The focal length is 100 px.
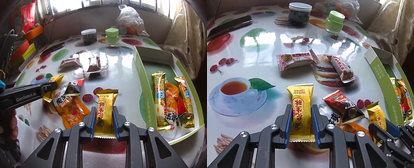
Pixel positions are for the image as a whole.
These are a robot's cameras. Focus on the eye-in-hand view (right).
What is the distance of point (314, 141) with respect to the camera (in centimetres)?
10.7

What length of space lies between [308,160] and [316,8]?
0.524 metres

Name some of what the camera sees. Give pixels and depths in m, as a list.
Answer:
- white lid (300,6): 0.227 m
- yellow peanut candy (301,103): 0.121 m
- small green jar (334,22): 0.248 m
- glossy table (262,64): 0.162 m

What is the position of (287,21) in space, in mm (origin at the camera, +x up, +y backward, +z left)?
(197, -266, 69)

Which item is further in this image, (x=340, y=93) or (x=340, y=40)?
(x=340, y=40)

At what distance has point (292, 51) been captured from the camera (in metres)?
0.196

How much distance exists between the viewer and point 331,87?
0.171 meters

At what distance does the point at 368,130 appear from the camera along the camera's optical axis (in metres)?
0.140

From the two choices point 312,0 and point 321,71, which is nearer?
point 321,71

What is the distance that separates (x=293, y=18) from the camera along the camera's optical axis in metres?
0.250

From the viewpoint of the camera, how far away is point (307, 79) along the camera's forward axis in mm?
167

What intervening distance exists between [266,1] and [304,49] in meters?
0.422

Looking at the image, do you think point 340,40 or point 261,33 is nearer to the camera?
point 261,33

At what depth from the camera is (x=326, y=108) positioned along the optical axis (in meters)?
0.148

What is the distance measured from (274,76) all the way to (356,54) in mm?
223

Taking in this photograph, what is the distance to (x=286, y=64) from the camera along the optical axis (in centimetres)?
15.8

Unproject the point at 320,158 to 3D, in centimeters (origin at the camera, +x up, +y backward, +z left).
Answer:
(-10.1, -10.9, -1.6)

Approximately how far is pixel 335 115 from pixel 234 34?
304 millimetres
